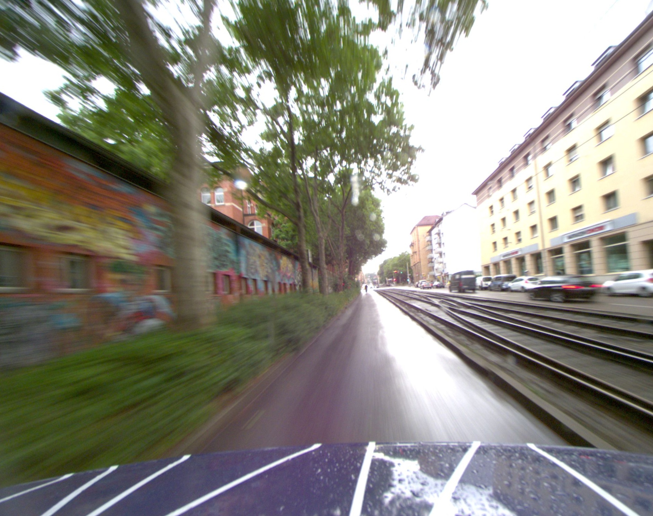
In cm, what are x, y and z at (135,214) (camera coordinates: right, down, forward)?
(-535, -119, 1010)

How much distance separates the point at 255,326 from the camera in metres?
6.69

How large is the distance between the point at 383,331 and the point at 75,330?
26.6 feet

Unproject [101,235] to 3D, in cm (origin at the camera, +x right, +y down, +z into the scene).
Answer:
(-548, -49, 880)

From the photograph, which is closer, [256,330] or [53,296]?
[256,330]

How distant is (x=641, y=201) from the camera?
61.3 ft

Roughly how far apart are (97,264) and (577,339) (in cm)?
1187

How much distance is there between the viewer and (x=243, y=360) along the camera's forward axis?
4.94 meters

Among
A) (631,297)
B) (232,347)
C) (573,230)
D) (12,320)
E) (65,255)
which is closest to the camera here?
(232,347)

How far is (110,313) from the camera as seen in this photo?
866cm

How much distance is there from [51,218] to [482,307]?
16.3 m

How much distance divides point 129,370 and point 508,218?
44.6m

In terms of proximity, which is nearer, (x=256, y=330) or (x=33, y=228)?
(x=256, y=330)

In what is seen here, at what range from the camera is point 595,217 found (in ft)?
75.8

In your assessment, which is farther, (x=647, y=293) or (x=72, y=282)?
(x=647, y=293)

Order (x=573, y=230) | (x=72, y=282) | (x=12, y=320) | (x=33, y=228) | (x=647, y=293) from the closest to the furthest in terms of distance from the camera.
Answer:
(x=12, y=320) → (x=33, y=228) → (x=72, y=282) → (x=647, y=293) → (x=573, y=230)

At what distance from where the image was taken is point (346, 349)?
8089mm

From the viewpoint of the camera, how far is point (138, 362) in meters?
3.96

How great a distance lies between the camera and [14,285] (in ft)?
22.9

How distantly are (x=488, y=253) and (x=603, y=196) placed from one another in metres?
24.7

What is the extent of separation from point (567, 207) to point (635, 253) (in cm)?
889

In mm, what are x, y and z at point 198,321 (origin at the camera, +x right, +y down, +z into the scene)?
(-1947, 1028, 5159)

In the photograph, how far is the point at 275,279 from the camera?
73.1ft
